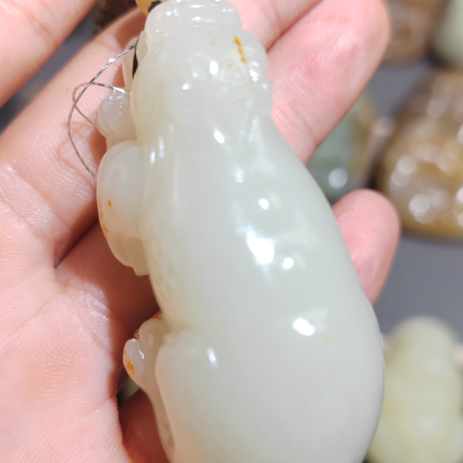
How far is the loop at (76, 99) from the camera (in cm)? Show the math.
Edges: (135, 42), (90, 174)
Actual size ~ 2.1 cm
Apparent size = sqrt((135 - 90)**2 + (174 - 42)**2) = 139 px
Focal length ~ 670 px
Depth = focal length * actual size / apparent size = 670 * 2.1 / 139 = 10.1 cm
